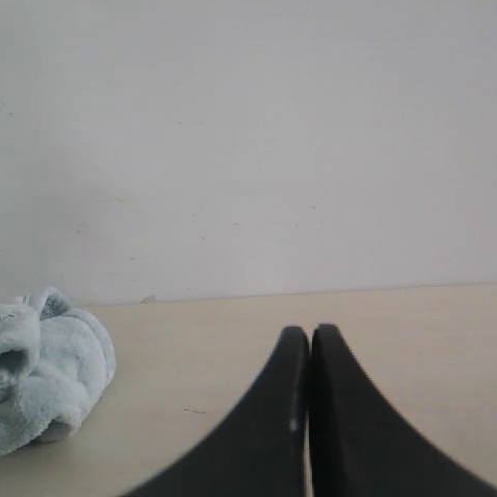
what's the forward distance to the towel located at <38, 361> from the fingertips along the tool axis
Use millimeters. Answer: 261 mm
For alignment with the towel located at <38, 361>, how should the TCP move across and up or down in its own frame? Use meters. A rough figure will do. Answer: Left by 0.22 m; down by 0.18 m
